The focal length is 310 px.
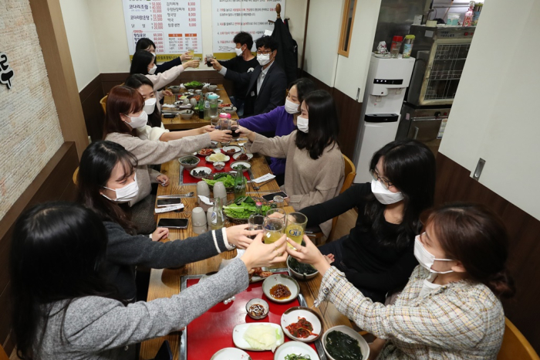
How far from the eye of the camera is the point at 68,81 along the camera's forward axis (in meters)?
2.95

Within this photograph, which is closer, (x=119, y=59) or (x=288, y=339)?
(x=288, y=339)

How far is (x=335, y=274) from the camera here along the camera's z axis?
131 centimetres

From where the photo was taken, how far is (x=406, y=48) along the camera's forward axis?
13.1ft

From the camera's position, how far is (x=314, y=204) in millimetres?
2305

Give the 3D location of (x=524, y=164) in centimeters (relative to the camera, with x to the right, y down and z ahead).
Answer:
(150, -9, 183)

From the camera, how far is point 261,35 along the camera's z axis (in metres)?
5.68

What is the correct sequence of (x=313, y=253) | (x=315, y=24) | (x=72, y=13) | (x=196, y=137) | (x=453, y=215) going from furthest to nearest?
(x=315, y=24)
(x=72, y=13)
(x=196, y=137)
(x=313, y=253)
(x=453, y=215)

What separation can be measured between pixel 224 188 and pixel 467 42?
3850 millimetres

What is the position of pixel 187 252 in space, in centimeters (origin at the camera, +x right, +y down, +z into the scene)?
(-38, 34, 145)

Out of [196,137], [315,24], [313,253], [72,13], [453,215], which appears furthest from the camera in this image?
[315,24]

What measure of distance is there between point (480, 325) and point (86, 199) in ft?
5.59

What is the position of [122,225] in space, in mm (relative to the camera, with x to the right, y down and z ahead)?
(-744, 227, 1567)

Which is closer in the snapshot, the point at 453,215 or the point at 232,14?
the point at 453,215

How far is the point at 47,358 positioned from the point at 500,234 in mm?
1575

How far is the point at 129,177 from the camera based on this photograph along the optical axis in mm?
1602

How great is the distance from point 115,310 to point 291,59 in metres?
5.06

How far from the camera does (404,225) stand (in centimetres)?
164

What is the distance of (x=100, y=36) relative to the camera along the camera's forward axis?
17.0 feet

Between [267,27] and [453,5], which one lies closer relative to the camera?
[453,5]

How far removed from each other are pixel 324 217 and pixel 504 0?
6.06 feet

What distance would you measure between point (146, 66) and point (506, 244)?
428cm

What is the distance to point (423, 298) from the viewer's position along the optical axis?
4.11 ft
